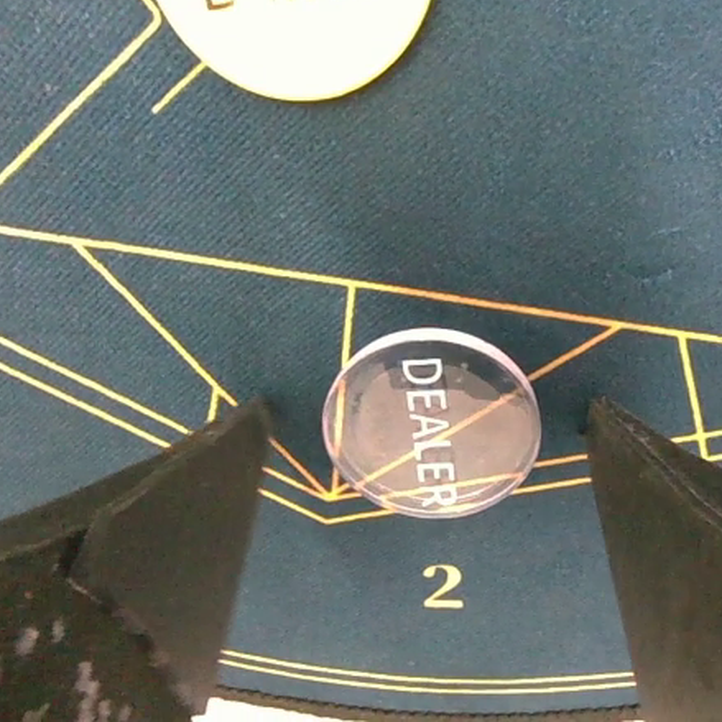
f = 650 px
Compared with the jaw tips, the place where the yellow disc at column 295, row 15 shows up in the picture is higher.
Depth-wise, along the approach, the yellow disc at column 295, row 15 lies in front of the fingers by 1.3 inches.
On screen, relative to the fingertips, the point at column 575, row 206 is higher.
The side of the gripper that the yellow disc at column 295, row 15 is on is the left.
